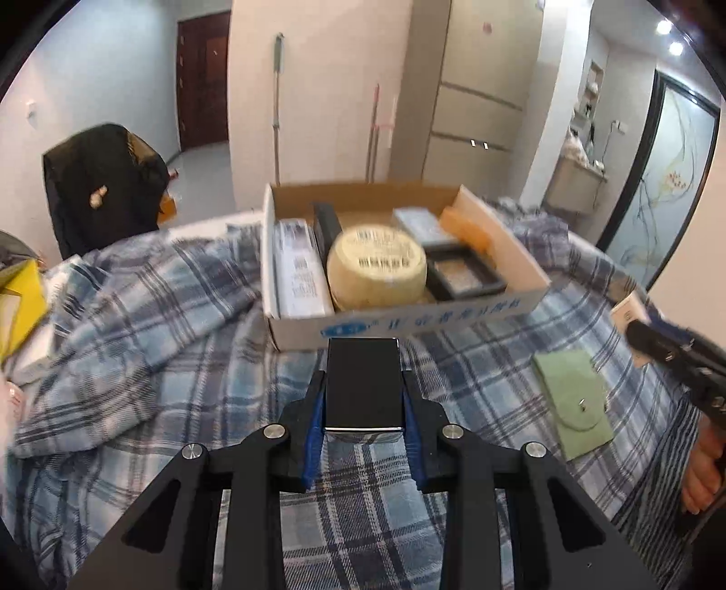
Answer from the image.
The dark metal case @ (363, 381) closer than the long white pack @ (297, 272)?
Yes.
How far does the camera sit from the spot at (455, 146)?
1090 millimeters.
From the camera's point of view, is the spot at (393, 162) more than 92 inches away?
No.
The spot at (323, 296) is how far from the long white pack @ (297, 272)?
32 millimeters.
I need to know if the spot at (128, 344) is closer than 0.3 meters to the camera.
Yes.
